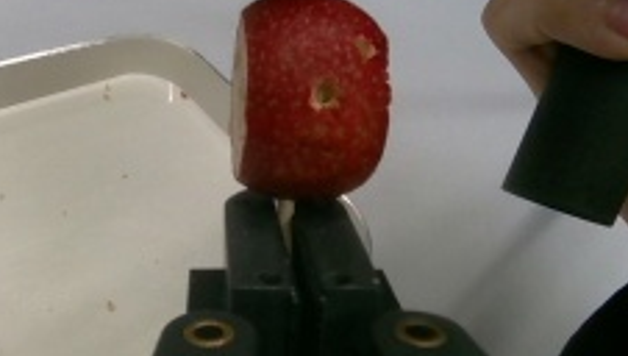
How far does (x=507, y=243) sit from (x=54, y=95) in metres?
0.220

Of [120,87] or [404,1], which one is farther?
[404,1]

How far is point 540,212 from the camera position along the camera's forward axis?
333 mm

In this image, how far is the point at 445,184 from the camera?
0.317 metres

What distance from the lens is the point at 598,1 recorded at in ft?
0.426

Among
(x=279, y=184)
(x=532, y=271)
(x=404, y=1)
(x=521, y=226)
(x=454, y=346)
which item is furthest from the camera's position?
(x=404, y=1)

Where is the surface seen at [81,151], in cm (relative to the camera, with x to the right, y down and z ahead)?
(-9.3, -1.1, 23.0)

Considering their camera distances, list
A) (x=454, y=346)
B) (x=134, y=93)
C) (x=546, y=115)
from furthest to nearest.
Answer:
(x=134, y=93) → (x=546, y=115) → (x=454, y=346)

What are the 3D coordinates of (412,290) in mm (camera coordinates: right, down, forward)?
(40, 47, 257)

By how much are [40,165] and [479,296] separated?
190mm

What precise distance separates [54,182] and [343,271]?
0.167 m

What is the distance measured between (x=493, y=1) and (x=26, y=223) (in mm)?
159

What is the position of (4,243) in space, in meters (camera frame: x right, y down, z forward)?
(-0.104, 0.022, 0.189)

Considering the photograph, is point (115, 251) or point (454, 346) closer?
point (454, 346)

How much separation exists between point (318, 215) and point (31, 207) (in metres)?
0.146

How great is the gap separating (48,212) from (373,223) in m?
0.140

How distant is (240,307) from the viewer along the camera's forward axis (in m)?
0.078

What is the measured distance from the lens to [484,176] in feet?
1.102

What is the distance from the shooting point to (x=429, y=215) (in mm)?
295

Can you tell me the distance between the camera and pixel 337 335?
0.078 m

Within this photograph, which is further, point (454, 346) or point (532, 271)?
point (532, 271)

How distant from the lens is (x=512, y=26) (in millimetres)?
145

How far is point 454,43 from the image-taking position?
437 millimetres
